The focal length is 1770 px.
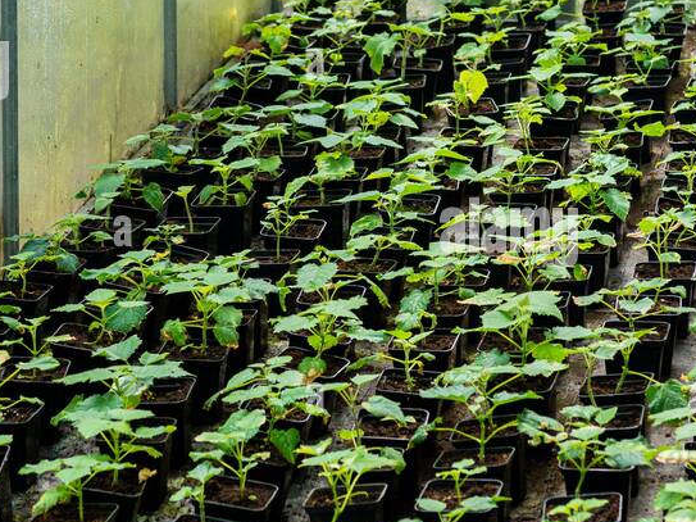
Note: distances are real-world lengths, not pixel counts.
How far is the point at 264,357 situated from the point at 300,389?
85cm

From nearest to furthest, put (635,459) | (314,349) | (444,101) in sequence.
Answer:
(635,459) < (314,349) < (444,101)

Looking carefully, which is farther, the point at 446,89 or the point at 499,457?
the point at 446,89

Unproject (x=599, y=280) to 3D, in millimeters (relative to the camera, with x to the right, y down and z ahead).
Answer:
(666, 51, 4670)

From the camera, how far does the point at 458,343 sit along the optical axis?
166 inches

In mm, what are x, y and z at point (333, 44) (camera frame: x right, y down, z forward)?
(-51, -820, 6759)

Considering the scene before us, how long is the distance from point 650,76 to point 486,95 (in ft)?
2.14

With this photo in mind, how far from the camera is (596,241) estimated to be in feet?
15.3

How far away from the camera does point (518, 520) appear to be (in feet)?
11.7

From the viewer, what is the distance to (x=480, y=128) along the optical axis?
5.75 m

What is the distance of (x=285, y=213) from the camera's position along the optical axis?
5.08 meters

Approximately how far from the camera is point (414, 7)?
24.8ft

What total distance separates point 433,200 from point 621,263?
0.58 meters

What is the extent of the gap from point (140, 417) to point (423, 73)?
3.10 m

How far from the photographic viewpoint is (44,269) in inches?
188

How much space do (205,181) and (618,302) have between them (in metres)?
1.73

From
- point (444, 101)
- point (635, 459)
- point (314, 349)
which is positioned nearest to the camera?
point (635, 459)

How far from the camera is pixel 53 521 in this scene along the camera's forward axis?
346cm

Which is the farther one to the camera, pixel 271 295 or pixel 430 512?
pixel 271 295

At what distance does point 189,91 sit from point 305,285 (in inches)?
103

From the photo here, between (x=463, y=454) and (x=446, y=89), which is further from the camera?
(x=446, y=89)

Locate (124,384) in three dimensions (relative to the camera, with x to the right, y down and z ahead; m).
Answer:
(-0.45, 0.25, 3.63)

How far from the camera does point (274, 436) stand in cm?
362
